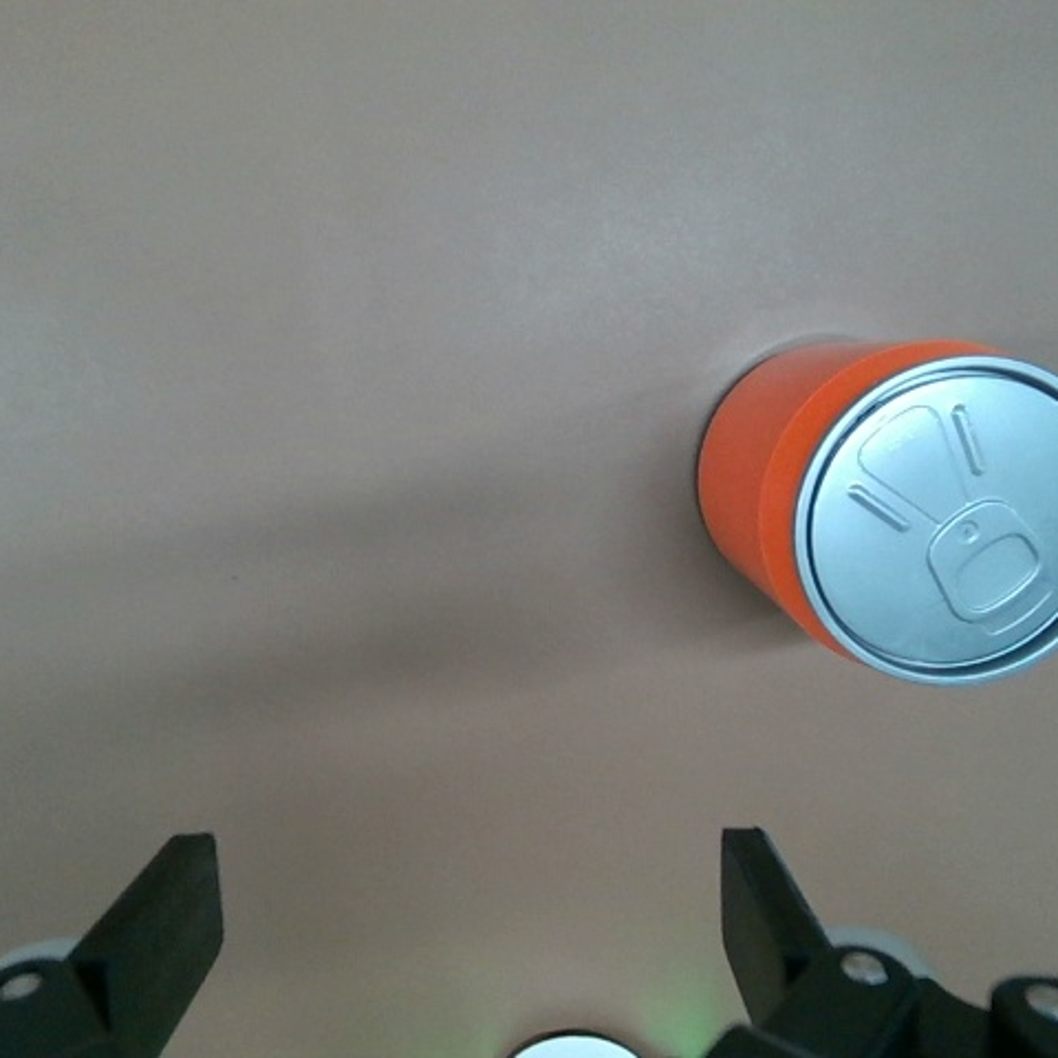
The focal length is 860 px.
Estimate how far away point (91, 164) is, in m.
0.573
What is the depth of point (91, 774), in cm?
66.8
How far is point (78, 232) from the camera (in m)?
0.583
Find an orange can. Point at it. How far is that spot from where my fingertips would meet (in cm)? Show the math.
Where the fingertips would meet: at (471, 843), depth ~ 16.4 cm
Orange can: at (922, 497), depth ~ 41.3 cm
Ahead = object depth - fingertip depth = 41.3 - 16.4 = 24.9 cm
Right of the fingertips ~ 20.3 cm
Down from the fingertips ~ -7.7 cm
Total distance = sqrt(ahead**2 + right**2 + down**2) = sqrt(24.9**2 + 20.3**2 + (-7.7)**2) = 33.0 cm
